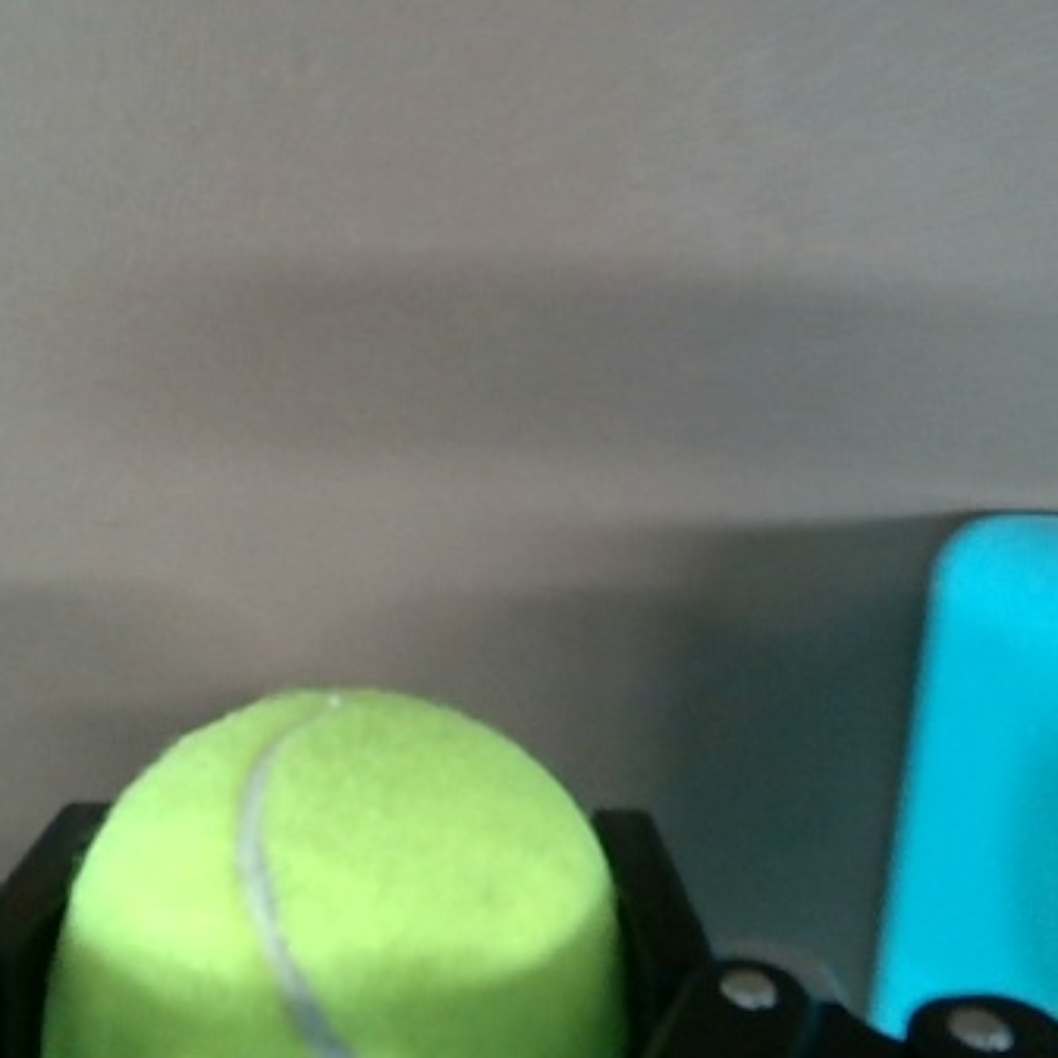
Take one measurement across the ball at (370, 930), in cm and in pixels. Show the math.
True size ≈ 5.8 cm
Opposite edges: (61, 930), (620, 930)
Apparent size = 620 − 61 = 559 px
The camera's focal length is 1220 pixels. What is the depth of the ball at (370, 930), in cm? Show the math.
Depth = focal length × true size ÷ apparent size = 1220 × 5.8 ÷ 559 = 12.7 cm
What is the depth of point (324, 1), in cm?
18.1
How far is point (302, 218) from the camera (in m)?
0.186
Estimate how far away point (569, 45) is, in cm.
18.9
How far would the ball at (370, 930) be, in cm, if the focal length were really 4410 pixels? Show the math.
Depth = focal length × true size ÷ apparent size = 4410 × 5.8 ÷ 559 = 45.8 cm
